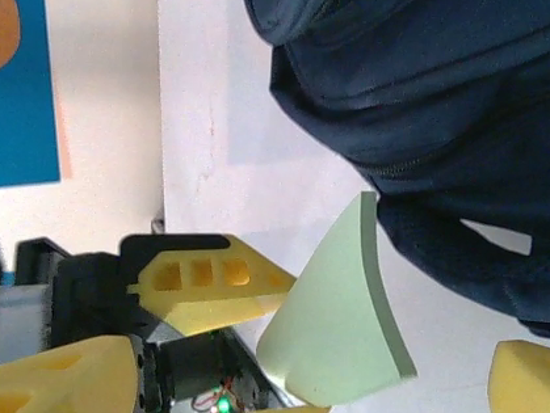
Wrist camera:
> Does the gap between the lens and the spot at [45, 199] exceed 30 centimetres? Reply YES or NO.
YES.
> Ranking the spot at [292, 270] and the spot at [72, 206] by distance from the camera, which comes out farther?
Of the two, the spot at [292, 270] and the spot at [72, 206], the farther is the spot at [72, 206].
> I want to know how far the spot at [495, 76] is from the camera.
The range from the camera to the spot at [495, 76] is 13.8 centimetres.
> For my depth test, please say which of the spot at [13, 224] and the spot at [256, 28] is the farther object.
Of the spot at [13, 224] and the spot at [256, 28], the more remote from the camera is the spot at [13, 224].
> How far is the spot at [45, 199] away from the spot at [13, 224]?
Straight-line distance, the spot at [45, 199] to the spot at [13, 224]: 5.2 centimetres.
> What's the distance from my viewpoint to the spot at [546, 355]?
The spot at [546, 355] lies at roughly 8.1 centimetres from the camera.
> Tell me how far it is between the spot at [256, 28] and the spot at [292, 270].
The actual distance between the spot at [256, 28] and the spot at [292, 270] is close to 22.6 centimetres.
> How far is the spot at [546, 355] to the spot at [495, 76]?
The real-world distance between the spot at [546, 355] and the spot at [495, 76] is approximately 8.5 centimetres.
